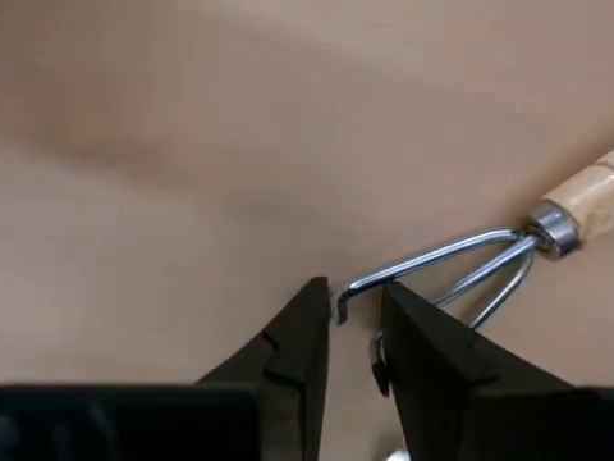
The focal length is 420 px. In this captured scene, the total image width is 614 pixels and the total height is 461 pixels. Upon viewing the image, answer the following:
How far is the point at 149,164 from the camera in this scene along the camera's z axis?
0.104 m

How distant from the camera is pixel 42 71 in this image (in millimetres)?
102

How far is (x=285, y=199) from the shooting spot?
10.7 centimetres

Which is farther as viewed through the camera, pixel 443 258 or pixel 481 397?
pixel 443 258

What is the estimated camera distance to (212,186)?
10.6cm

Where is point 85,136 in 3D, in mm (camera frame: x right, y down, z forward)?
(-55, -23, 103)

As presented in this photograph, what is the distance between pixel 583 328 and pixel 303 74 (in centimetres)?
10.4

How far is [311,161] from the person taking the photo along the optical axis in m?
0.107

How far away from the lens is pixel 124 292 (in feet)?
0.346

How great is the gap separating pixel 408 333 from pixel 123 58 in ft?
0.306

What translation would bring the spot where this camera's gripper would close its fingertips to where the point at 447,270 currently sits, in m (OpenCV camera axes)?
(0.024, -0.007, 0.002)

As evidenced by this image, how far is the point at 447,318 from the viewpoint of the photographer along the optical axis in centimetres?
8.1

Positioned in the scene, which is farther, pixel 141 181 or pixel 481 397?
pixel 141 181

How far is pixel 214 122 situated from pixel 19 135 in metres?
0.047

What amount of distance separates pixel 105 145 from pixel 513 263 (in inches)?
4.36

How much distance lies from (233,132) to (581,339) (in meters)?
0.112

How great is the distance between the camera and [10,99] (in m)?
0.101

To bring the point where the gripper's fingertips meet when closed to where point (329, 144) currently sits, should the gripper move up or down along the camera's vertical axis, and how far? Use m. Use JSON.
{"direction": "up", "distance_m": 0.040}

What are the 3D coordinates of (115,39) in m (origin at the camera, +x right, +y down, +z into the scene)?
(-0.047, -0.047, 0.102)

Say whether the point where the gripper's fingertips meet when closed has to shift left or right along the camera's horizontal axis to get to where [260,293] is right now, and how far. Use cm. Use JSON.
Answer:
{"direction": "left", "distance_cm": 2.6}

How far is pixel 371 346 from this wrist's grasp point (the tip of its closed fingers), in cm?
1.3

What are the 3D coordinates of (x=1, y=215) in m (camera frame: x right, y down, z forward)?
(-0.075, -0.004, 0.103)

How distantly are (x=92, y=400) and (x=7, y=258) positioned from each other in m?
0.089

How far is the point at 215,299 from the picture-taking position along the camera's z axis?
0.107 metres

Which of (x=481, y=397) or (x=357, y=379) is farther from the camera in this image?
(x=357, y=379)
